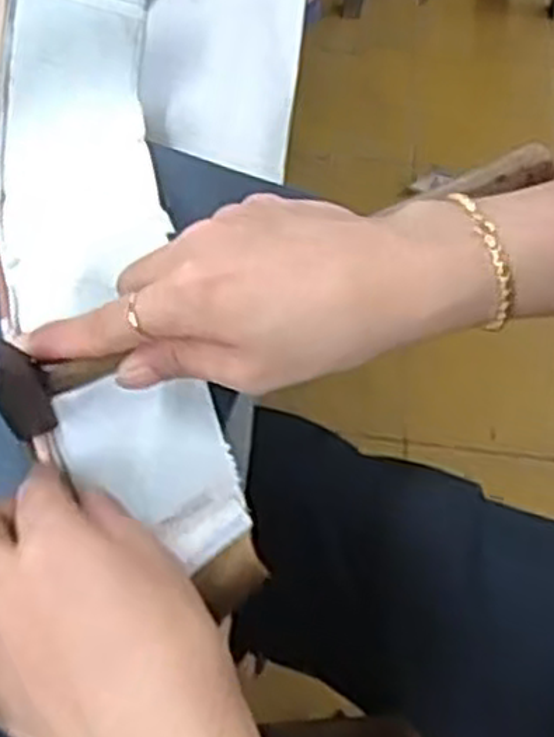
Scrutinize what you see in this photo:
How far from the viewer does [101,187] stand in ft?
1.496

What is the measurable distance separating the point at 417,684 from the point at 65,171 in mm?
352

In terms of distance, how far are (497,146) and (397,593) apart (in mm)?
978

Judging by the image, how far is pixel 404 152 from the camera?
138.6 centimetres

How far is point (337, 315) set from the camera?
1.132 feet

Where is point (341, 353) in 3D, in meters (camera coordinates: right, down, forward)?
(0.022, -0.006, 0.350)

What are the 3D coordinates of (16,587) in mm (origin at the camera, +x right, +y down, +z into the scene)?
(-85, 70, 321)

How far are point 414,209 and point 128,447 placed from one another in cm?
15.8

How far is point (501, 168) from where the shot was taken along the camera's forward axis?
408mm

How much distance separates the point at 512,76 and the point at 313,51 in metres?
0.303

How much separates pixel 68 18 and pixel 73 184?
85mm

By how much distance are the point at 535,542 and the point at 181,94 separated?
1.124ft

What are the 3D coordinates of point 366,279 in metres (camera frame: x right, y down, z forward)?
(0.031, -0.032, 0.343)

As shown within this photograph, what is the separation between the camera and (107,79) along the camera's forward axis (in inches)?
18.41

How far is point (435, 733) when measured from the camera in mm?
592

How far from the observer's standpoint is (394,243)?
1.142 ft

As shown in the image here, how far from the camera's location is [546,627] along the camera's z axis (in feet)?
1.960

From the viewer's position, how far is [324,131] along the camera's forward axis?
135.7 centimetres
